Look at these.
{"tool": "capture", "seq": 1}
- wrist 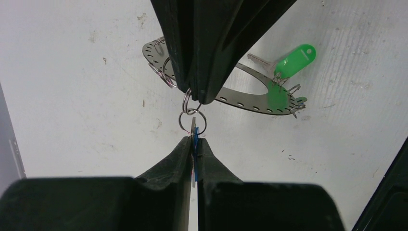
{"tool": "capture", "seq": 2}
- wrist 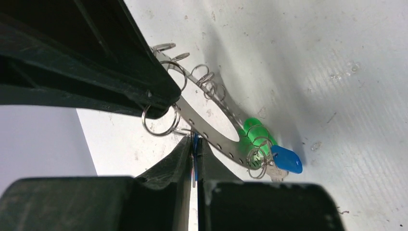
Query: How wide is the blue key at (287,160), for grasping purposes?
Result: 2.0 cm.
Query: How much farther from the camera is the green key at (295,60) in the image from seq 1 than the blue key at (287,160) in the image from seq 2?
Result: 4.7 cm.
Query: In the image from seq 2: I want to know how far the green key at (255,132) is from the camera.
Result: 21.2 cm.
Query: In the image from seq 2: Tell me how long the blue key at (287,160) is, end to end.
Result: 3.0 cm.
